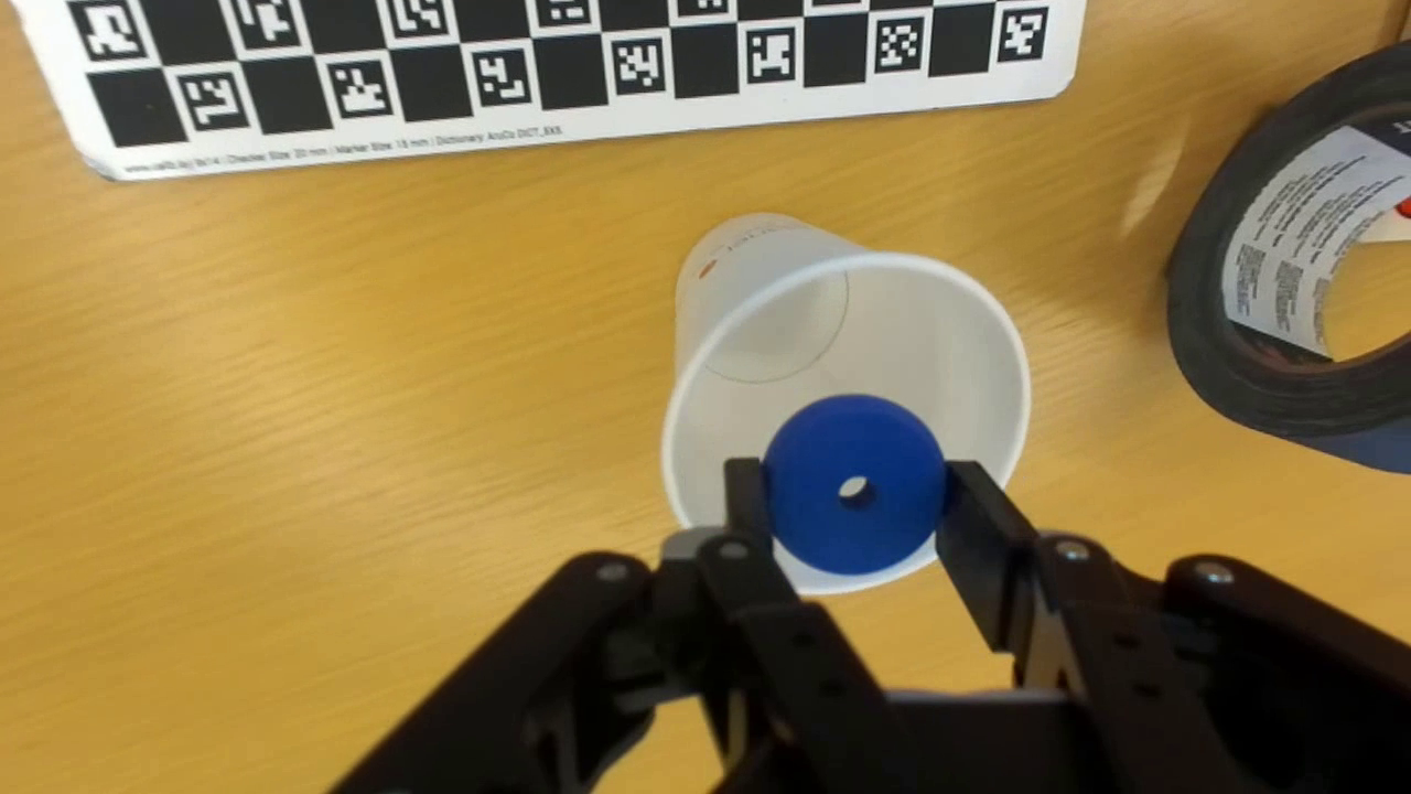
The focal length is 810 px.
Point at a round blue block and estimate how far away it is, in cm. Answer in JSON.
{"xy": [854, 436], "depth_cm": 16.2}
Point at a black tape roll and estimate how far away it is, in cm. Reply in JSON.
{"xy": [1202, 276], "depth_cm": 27.8}
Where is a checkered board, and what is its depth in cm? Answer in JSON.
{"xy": [661, 116], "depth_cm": 24.8}
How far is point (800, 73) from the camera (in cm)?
24.8
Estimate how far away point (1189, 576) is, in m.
0.118
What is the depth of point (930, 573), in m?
0.352
